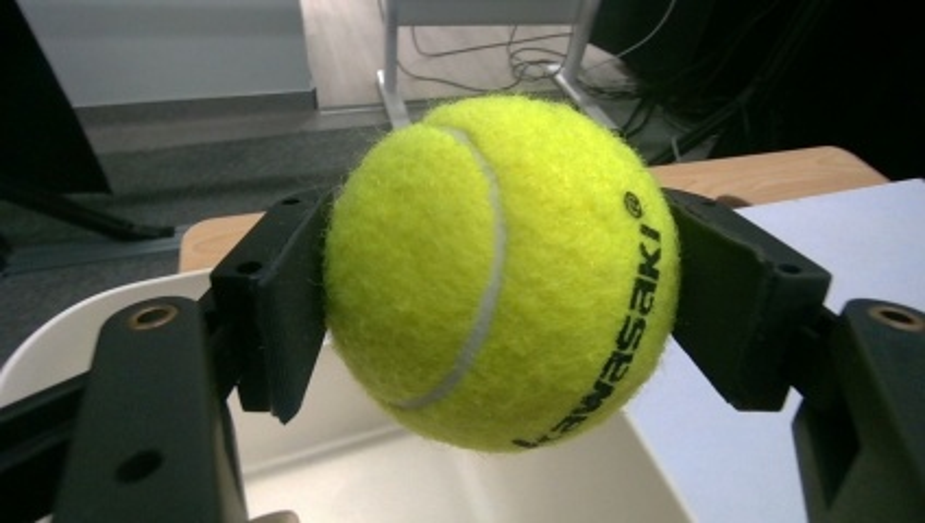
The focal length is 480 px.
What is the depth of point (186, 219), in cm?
126.2
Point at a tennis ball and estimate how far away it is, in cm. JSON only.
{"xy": [502, 240], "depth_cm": 5.9}
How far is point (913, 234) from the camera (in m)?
0.489
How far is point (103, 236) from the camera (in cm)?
119.4
